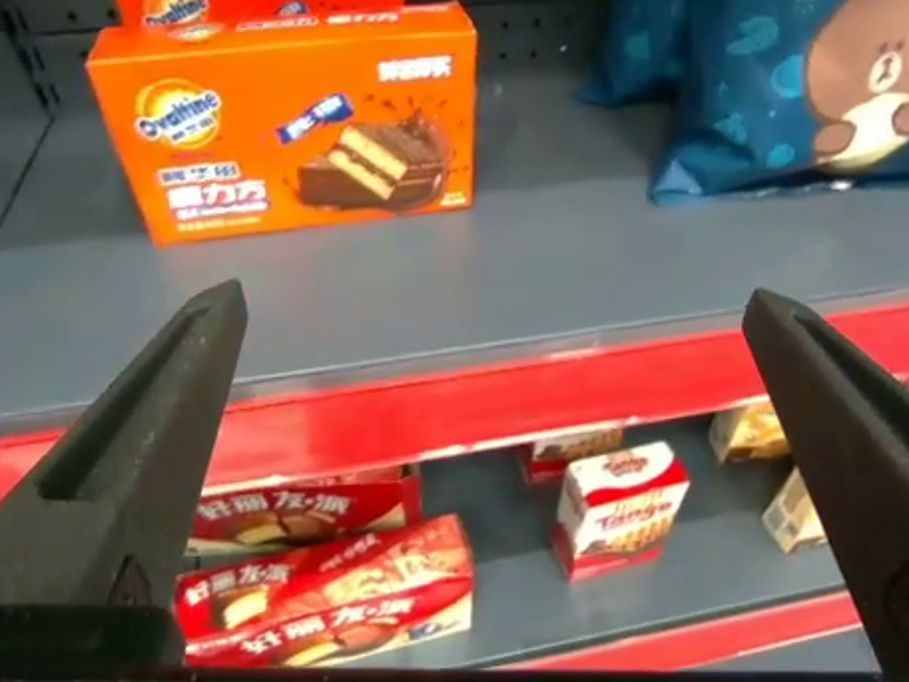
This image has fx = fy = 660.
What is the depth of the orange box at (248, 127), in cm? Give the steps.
True size ≈ 17.4 cm
Edge pixels: (111, 138), (473, 110)
Size in pixels = √((473 − 111)² + (138 − 110)²) = 363 px
Depth = focal length × true size / size in pixels = 660 × 17.4 / 363 = 31.6 cm
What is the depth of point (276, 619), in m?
0.49
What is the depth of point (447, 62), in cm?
31.5
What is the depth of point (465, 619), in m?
0.55
